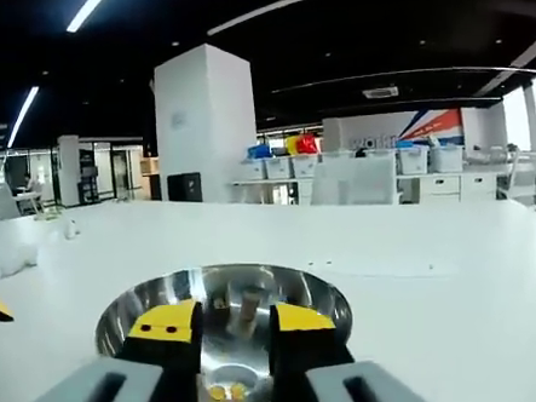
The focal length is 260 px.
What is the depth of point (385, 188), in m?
1.18
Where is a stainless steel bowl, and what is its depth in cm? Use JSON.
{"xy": [237, 293], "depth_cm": 24.9}
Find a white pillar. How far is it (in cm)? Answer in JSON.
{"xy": [205, 107], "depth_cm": 294.0}
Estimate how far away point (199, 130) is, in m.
3.01
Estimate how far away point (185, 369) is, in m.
0.06
